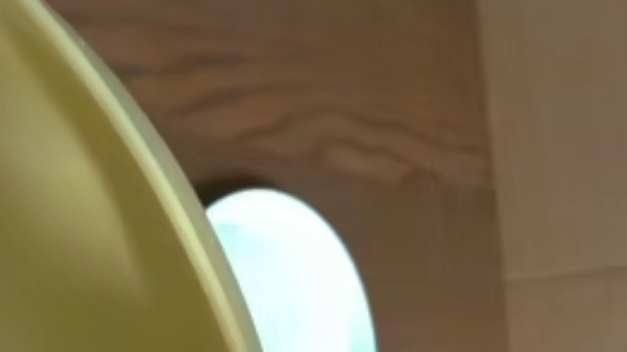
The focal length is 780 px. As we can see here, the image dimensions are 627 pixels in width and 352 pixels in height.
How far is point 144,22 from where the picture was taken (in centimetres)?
40.2

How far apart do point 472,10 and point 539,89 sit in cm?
10.1

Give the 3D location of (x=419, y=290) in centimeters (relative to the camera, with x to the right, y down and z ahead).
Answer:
(7.8, 8.6, 57.9)

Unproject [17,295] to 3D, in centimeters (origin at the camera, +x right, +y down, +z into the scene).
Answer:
(-4.4, 1.8, 11.1)

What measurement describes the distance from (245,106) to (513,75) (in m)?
0.364

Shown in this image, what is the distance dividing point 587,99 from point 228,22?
373 mm

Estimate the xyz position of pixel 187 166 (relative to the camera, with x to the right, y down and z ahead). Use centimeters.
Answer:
(-6.6, -0.5, 40.7)

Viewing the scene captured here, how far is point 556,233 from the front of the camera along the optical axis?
68.9 centimetres

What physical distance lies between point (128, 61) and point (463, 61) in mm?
406

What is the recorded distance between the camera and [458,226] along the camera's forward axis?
0.650m

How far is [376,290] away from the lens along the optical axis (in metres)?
0.533

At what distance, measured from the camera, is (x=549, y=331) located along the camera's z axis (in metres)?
0.676

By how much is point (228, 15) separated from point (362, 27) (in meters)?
0.151

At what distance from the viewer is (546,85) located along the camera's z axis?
0.718 m

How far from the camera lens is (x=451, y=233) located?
636 mm

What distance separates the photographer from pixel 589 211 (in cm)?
67.5

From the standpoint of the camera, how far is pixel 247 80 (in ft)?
1.513
